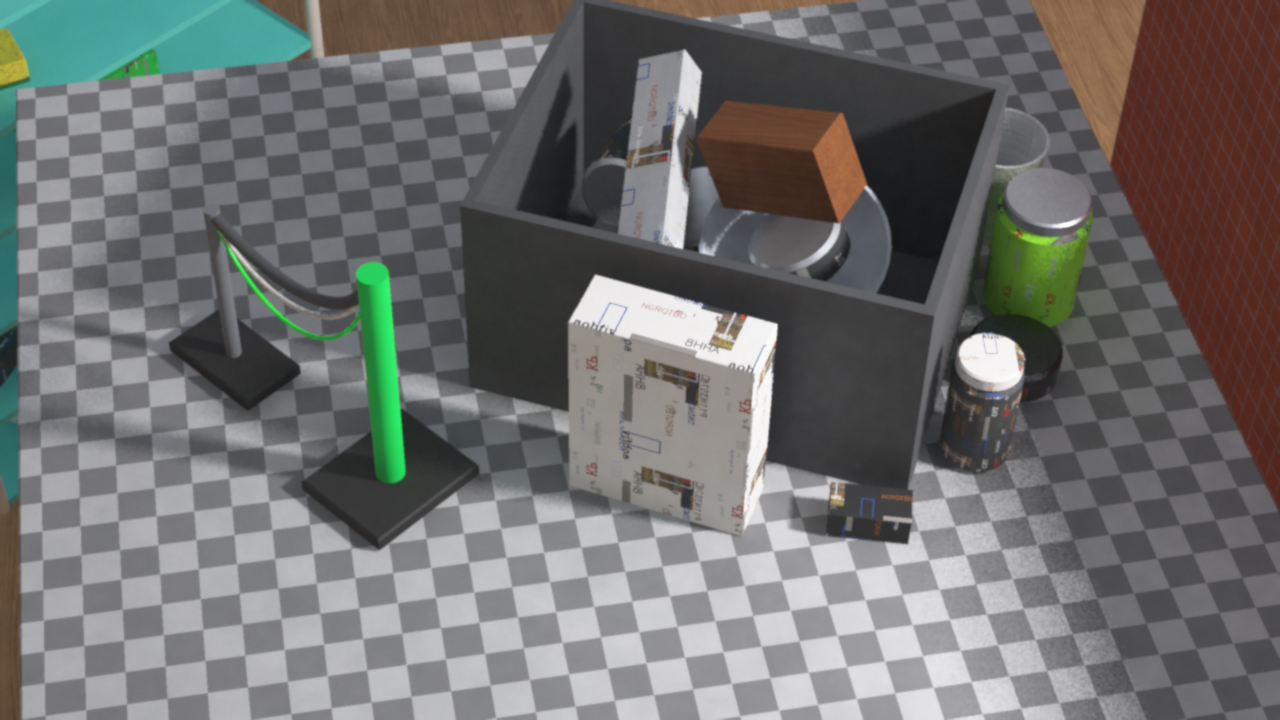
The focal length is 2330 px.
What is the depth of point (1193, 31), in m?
2.447
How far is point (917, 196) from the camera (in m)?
2.154
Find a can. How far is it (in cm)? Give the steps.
Position in the image: (800, 246)
Opposite edges: (749, 243), (849, 253)
Size in the image = √((849 − 749)² + (253 − 243)²) = 100 px
Physical size ≈ 8.8 cm
Depth = focal length × physical size / size in the image = 2330 × 8.8 / 100 = 205.0 cm
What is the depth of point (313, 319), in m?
2.139
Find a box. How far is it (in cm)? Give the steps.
Position in the image: (660, 149)
Opposite edges: (629, 143), (692, 150)
Size in the image = √((692 − 629)² + (150 − 143)²) = 63 px
Physical size ≈ 5.4 cm
Depth = focal length × physical size / size in the image = 2330 × 5.4 / 63 = 199.7 cm
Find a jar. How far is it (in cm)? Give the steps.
Position in the image: (982, 402)
Opposite edges: (947, 395), (1017, 409)
Size in the image = √((1017 − 947)² + (409 − 395)²) = 71 px
Physical size ≈ 6.0 cm
Depth = focal length × physical size / size in the image = 2330 × 6.0 / 71 = 196.9 cm
